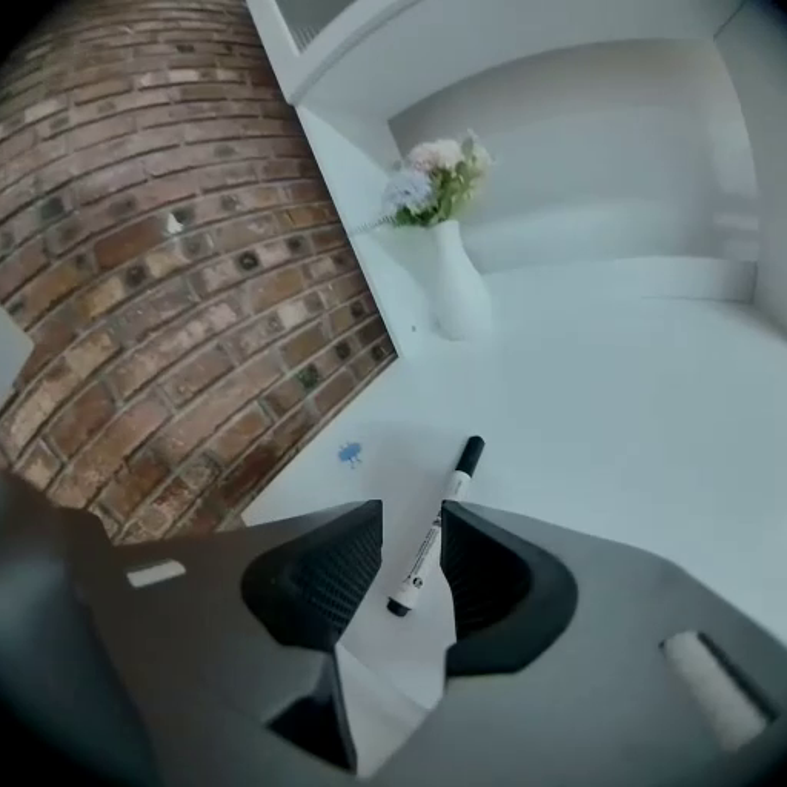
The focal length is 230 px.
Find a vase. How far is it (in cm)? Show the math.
Pixel: (460, 295)
Opposite edges: (432, 289), (478, 274)
Span in pixels = √((478 − 432)² + (289 − 274)²) = 48 px
Actual span ≈ 8.1 cm
Distance from the camera = focal length × actual span ÷ span in pixels = 230 × 8.1 ÷ 48 = 38.8 cm
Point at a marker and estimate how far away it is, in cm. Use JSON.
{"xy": [403, 603], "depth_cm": 10.7}
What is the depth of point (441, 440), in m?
0.232
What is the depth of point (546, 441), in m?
0.185
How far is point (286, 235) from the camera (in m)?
0.360
